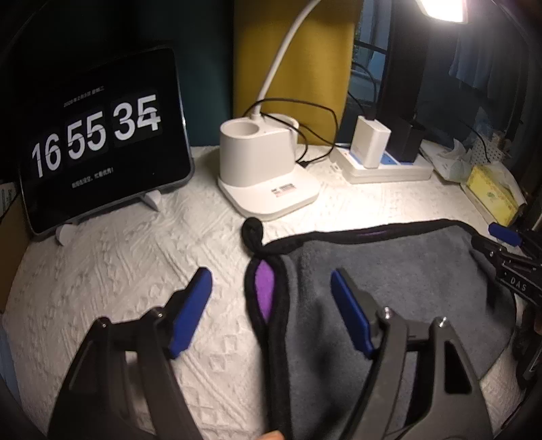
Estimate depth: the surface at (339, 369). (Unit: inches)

3.8 in

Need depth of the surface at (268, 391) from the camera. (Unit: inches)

3.8 in

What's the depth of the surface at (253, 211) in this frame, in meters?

0.199 m

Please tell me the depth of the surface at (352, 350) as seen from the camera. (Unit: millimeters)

108 mm

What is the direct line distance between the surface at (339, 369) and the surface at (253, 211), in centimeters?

15.4 cm

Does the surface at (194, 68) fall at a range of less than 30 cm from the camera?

yes

